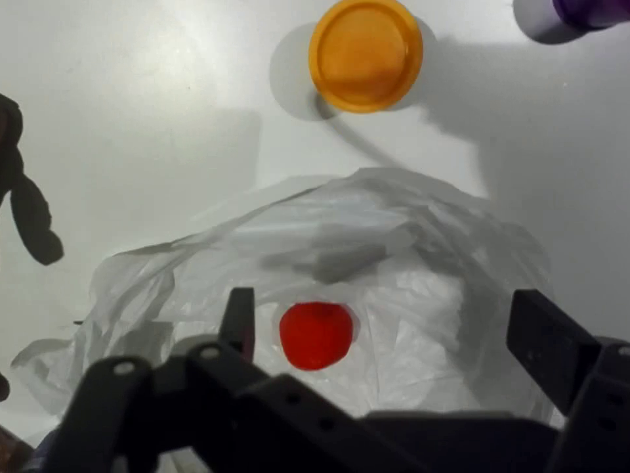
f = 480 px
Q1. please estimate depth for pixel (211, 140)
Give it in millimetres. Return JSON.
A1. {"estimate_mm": 283}

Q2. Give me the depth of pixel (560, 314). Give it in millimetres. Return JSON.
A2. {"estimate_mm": 139}

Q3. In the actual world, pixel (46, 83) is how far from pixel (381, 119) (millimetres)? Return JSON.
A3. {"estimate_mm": 196}

